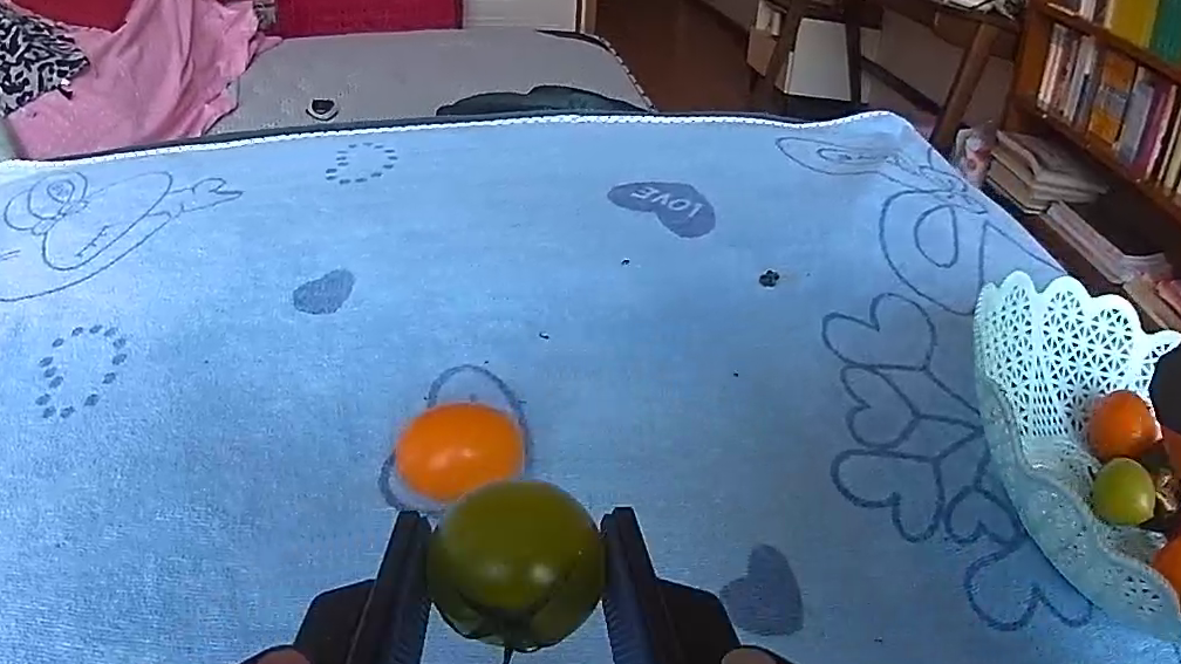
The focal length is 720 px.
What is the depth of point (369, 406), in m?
0.296
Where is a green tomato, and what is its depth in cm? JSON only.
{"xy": [519, 559], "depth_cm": 10.8}
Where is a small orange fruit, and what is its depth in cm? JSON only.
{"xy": [1124, 426], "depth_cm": 24.2}
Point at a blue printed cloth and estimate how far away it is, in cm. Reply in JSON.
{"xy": [96, 449], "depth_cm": 26.4}
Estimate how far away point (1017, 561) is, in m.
0.224
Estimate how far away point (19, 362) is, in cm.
30.2
